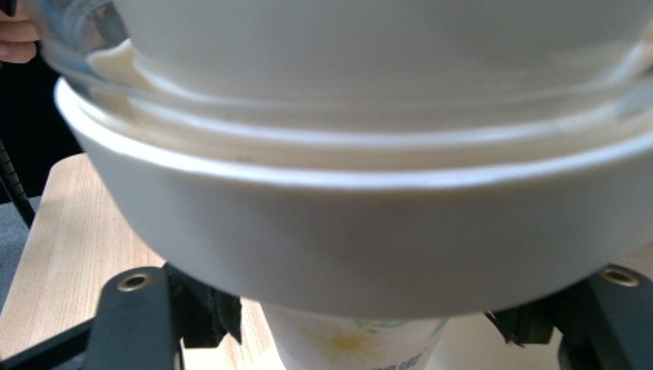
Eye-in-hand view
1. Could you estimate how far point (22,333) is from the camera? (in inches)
8.5
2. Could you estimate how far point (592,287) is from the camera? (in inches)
2.5
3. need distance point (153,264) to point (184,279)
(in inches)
8.5
